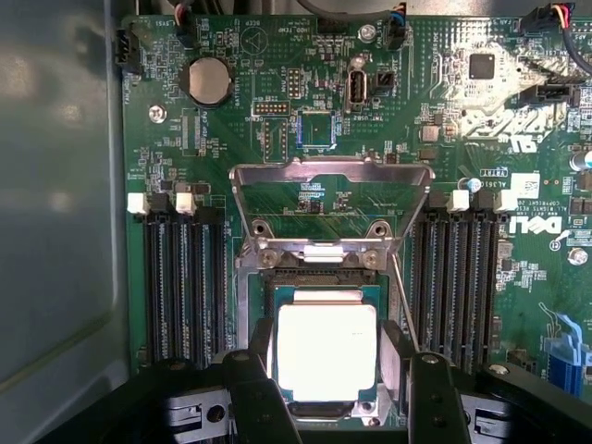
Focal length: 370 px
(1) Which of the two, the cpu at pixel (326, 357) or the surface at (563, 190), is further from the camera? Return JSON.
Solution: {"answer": "surface at (563, 190)"}
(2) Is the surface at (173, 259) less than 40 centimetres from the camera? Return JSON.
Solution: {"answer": true}
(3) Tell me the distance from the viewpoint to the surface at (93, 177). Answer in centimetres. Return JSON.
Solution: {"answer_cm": 14.9}
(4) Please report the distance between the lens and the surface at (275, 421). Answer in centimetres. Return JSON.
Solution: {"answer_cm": 7.5}
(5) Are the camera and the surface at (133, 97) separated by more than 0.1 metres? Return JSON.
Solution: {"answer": true}
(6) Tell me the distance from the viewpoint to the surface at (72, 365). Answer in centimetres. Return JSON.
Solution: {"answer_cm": 13.6}
